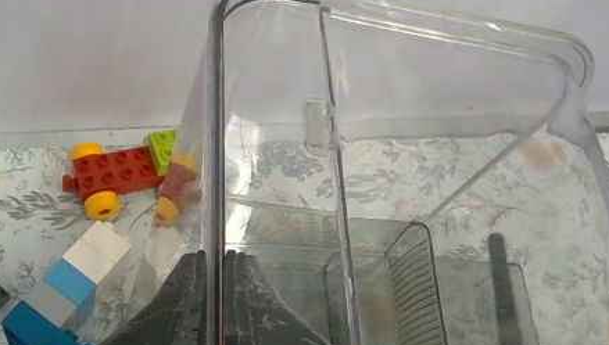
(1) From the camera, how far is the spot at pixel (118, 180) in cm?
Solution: 47.6
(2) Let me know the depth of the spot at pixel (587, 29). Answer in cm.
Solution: 59.7
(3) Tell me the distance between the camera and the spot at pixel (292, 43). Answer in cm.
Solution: 20.8
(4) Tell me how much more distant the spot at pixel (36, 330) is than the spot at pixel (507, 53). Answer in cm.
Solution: 11.0
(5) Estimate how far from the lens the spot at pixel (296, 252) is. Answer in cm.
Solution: 26.5
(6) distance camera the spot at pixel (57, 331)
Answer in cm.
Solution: 36.6
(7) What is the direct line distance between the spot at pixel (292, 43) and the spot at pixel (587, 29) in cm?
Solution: 48.1
